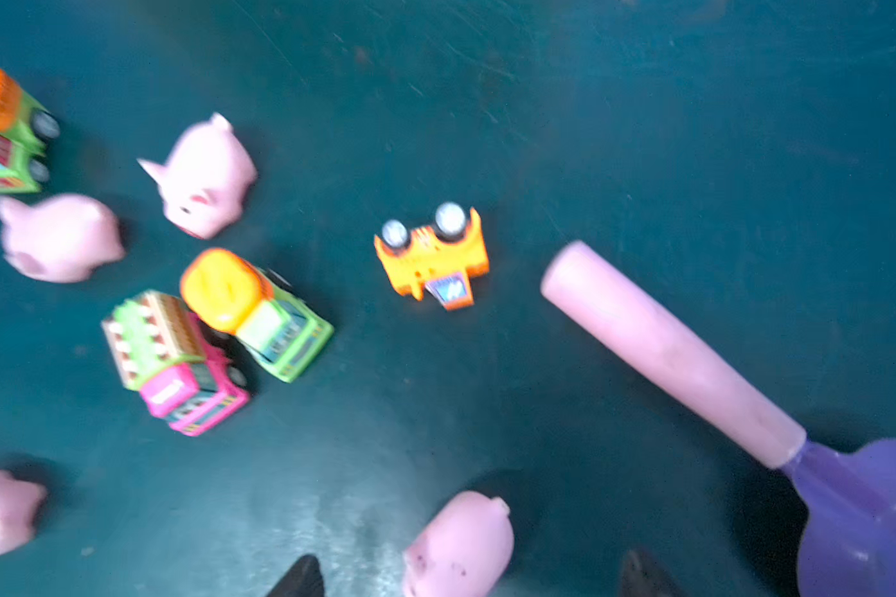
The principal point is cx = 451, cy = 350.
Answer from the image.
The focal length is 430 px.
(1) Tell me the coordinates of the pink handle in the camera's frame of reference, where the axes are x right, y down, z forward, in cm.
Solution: (7.5, 0.9, 15.6)
